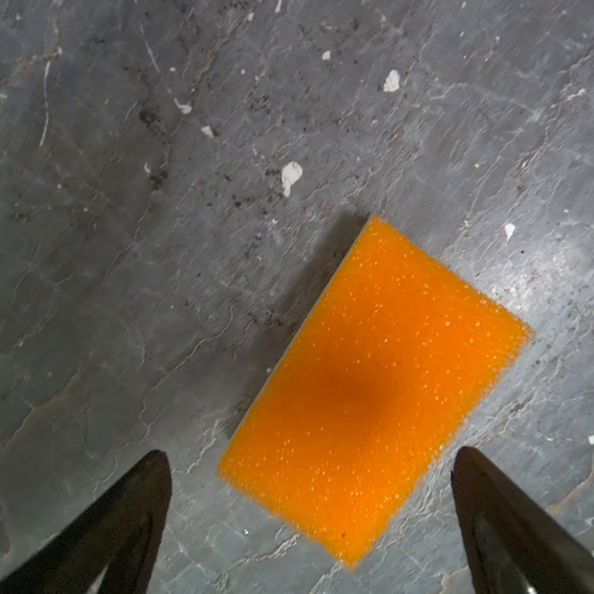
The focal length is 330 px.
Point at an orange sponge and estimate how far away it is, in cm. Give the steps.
Pixel: (377, 380)
Opposite edges: (277, 517), (453, 274)
Apparent size = sqrt((453 - 277)^2 + (517 - 274)^2) = 300 px
Real size: about 11.2 cm
Depth = focal length * real size / apparent size = 330 * 11.2 / 300 = 12.3 cm
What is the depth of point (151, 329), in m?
0.150
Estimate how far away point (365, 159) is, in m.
0.134
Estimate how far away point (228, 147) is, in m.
0.138
